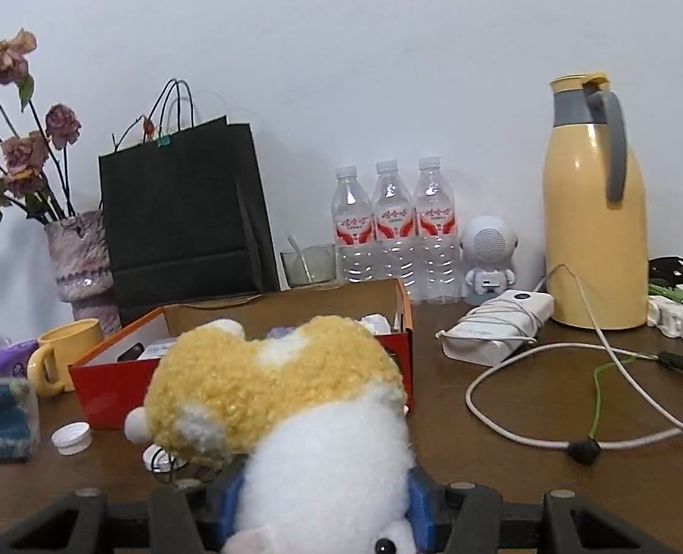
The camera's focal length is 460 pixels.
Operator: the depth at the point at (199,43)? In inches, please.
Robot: 28.0 in
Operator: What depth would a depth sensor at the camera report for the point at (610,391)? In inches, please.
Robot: 13.6 in
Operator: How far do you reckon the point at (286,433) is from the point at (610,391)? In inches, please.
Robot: 13.6 in
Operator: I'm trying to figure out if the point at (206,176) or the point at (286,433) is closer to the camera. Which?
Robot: the point at (286,433)
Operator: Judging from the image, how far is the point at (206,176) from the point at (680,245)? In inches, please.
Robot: 31.5 in
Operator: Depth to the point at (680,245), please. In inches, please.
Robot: 25.9 in
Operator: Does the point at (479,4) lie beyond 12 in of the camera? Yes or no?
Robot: yes
